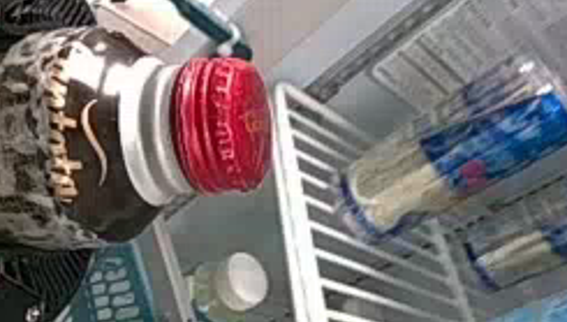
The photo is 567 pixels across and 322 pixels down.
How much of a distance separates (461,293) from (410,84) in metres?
0.154

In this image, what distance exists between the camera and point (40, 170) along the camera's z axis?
11.4cm

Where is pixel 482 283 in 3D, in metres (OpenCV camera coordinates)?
(0.150, 0.092, 0.389)

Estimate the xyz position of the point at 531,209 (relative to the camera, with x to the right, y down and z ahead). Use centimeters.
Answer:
(17.9, 3.5, 37.3)

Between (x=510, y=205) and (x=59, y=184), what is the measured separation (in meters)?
0.361

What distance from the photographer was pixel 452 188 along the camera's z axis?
0.272m

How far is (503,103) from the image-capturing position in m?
0.249

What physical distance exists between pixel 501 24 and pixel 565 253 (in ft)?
0.538

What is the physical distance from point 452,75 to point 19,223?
1.055ft

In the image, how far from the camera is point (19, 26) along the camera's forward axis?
4.99 inches

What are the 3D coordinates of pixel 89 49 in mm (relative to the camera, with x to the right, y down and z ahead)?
(-48, -27, 120)

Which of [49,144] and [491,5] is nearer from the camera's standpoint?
[49,144]

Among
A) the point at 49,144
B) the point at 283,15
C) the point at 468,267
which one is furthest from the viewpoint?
the point at 468,267

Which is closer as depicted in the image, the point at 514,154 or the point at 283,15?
the point at 514,154

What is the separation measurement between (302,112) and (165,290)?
0.155m

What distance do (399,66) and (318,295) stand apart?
0.183 metres

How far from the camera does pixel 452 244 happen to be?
0.396 metres

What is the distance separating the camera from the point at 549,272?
398mm

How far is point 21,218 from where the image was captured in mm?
121

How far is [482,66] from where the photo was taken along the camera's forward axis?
366mm

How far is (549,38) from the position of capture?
1.156 ft

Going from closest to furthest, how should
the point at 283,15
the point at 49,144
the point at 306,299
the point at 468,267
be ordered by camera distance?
the point at 49,144 → the point at 306,299 → the point at 283,15 → the point at 468,267

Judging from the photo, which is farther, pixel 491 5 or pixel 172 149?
pixel 491 5
